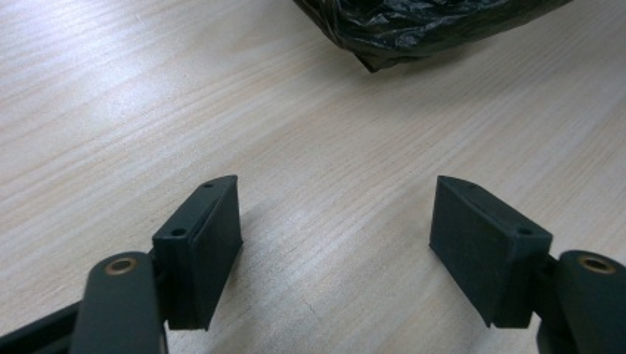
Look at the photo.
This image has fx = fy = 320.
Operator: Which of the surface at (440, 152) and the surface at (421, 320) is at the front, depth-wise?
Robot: surface at (421, 320)
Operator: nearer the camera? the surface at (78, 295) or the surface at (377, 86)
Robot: surface at (78, 295)
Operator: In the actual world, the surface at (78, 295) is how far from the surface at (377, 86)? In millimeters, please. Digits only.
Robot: 142
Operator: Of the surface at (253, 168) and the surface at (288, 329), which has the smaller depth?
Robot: surface at (288, 329)
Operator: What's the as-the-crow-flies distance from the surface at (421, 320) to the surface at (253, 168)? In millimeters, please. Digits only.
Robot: 80
